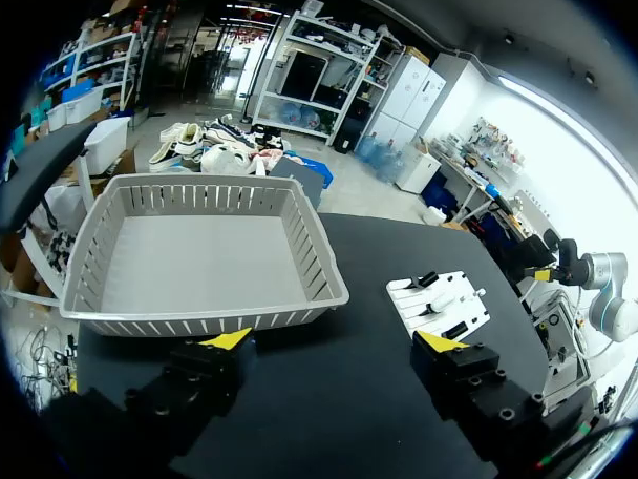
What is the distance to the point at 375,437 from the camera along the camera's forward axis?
18.7cm

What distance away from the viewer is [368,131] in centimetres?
302.2

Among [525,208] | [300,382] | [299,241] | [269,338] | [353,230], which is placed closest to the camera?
[300,382]

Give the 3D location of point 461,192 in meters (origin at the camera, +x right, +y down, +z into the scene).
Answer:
(2.186, -0.761, 2.880)

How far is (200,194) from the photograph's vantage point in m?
0.329

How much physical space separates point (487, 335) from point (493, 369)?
49.3 centimetres

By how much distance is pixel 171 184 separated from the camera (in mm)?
293

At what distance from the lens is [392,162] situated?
2.732 metres

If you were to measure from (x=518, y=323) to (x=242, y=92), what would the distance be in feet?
14.222

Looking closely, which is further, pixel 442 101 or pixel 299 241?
pixel 442 101

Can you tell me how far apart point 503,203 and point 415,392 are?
108.29 inches

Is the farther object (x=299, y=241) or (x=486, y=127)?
(x=486, y=127)

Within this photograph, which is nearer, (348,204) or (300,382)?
(300,382)

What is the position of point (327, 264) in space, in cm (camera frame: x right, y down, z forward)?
(1.1, 3.1, 27.3)

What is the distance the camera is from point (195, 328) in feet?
0.613

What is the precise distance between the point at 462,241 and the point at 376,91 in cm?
304.3

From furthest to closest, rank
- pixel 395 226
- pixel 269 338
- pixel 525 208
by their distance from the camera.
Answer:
pixel 525 208
pixel 395 226
pixel 269 338

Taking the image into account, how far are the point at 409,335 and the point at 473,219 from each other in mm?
2855

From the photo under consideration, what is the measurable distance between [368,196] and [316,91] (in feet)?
5.649

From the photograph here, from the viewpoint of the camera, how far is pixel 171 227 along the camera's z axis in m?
0.313

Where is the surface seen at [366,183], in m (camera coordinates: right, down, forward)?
(0.583, -0.702, 2.647)

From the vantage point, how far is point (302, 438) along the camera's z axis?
17.1 cm

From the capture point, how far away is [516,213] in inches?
81.97
